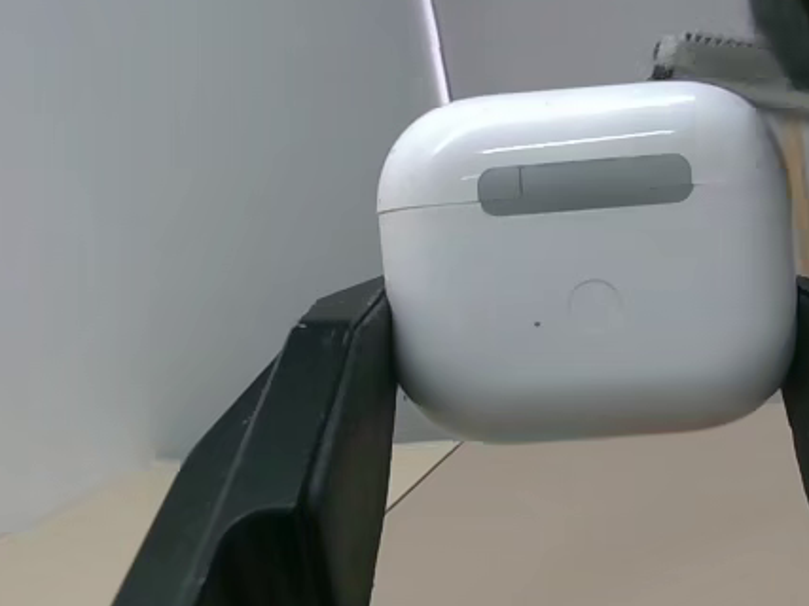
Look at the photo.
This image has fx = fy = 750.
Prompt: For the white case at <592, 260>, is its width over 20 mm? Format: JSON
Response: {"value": true}

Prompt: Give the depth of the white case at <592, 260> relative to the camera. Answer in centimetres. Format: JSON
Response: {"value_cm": 8.6}

